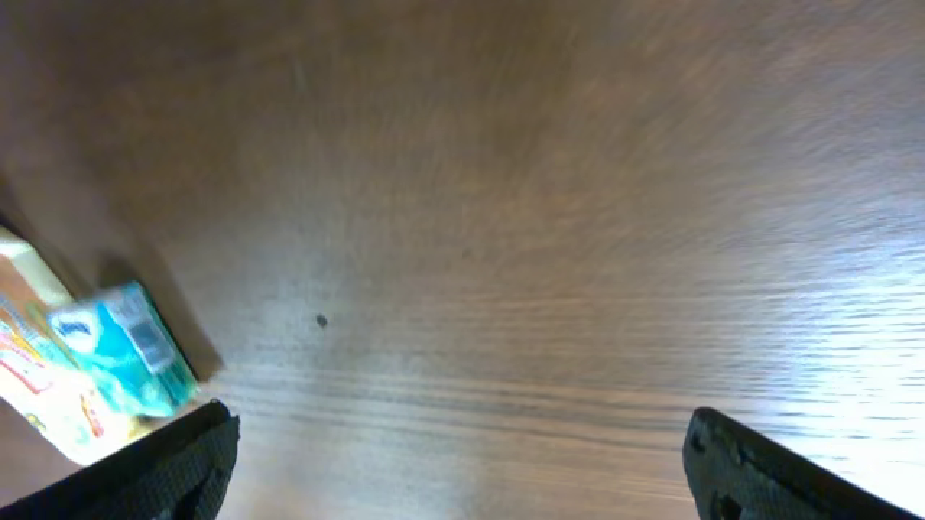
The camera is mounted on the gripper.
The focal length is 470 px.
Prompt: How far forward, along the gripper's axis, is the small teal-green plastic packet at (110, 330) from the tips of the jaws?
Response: 13.2 cm

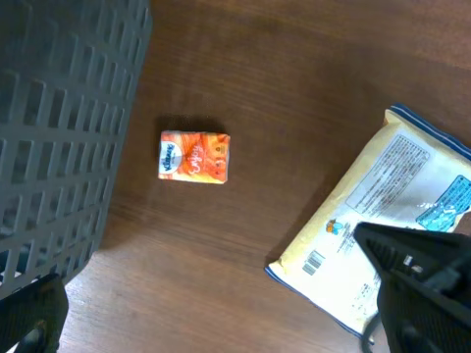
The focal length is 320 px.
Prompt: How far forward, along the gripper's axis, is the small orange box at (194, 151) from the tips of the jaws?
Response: 24.9 cm

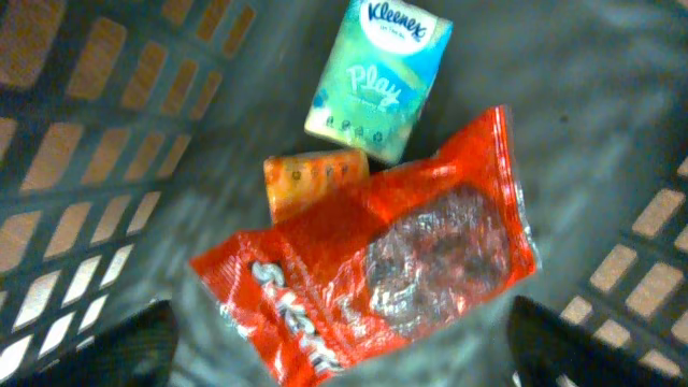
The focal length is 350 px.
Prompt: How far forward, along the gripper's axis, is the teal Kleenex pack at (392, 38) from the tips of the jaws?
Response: 11.1 cm

